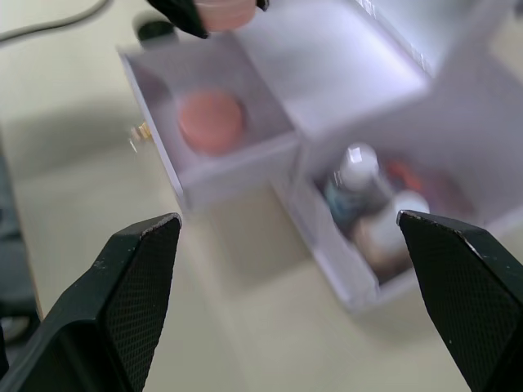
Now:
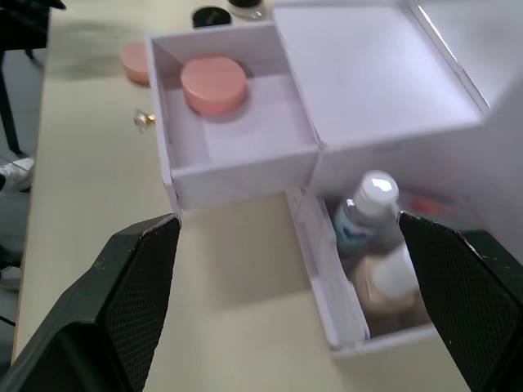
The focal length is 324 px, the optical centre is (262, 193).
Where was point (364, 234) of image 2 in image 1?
[354, 200]
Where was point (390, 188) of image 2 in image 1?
[370, 156]
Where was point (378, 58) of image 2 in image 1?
[335, 43]
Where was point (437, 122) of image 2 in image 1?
[397, 93]
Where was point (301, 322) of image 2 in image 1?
[312, 290]
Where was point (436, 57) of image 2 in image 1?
[383, 35]
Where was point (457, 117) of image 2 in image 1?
[411, 85]
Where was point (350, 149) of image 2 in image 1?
[330, 129]
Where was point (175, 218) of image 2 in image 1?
on the gripper
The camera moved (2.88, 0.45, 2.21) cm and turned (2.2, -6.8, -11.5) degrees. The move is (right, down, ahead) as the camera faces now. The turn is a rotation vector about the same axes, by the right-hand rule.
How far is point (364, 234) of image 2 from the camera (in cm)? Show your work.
Match in image 1: (354, 200)
Lens distortion: small
Corrected for the turn = (354, 200) rotated by (-2.2, 6.8, 11.5) degrees = (393, 236)
Parallax in x = 393 − 364 = 29 px
Pixels from centre = 393 − 262 = 131 px
Depth = (focal length × move right − pixels from centre × move ahead) ÷ parallax = (324 × 2.88 − 131 × 2.21) ÷ 29 = (933.12 − 289.51) ÷ 29 = 643.61 ÷ 29 = 22.2 cm
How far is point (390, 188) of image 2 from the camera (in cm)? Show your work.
Match in image 1: (370, 156)
Lens distortion: small
Corrected for the turn = (370, 156) rotated by (-2.2, 6.8, 11.5) degrees = (418, 194)
Parallax in x = 418 − 390 = 28 px
Pixels from centre = 418 − 262 = 156 px
Depth = (focal length × move right − pixels from centre × move ahead) ÷ parallax = (324 × 2.88 − 156 × 2.21) ÷ 28 = (933.12 − 344.76) ÷ 28 = 588.36 ÷ 28 = 21.0 cm
